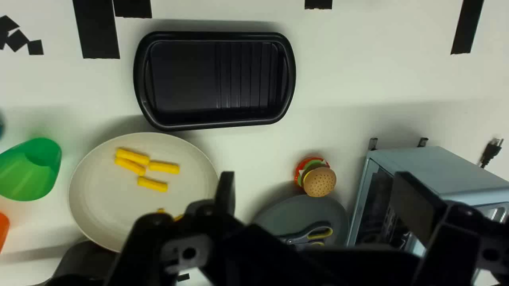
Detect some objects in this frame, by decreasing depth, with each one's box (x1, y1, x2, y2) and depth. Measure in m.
scissors: [278, 221, 333, 250]; 0.654 m
gray plate: [253, 195, 349, 246]; 0.625 m
toy hamburger: [294, 157, 336, 197]; 0.552 m
yellow stick: [138, 177, 167, 192]; 0.515 m
beige plate: [68, 133, 218, 251]; 0.514 m
light blue toaster oven: [347, 147, 509, 256]; 0.514 m
yellow stick: [148, 161, 180, 174]; 0.507 m
yellow stick: [115, 157, 146, 176]; 0.494 m
yellow stick: [116, 148, 150, 166]; 0.486 m
orange plastic object: [0, 213, 10, 252]; 0.473 m
black baking tray: [134, 32, 295, 131]; 0.464 m
green plastic cup: [0, 138, 62, 201]; 0.438 m

